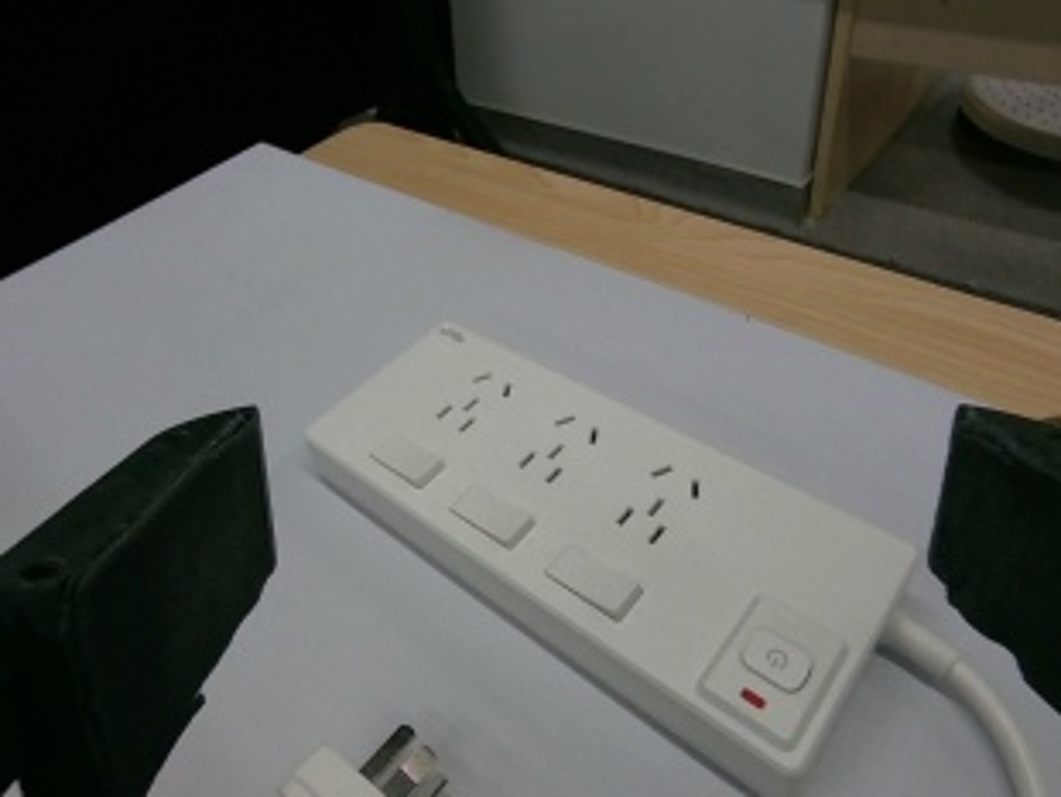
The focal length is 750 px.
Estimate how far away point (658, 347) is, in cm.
34.9
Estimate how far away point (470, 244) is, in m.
0.433
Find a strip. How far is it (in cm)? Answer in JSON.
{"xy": [600, 542], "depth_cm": 24.6}
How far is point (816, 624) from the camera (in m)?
0.216
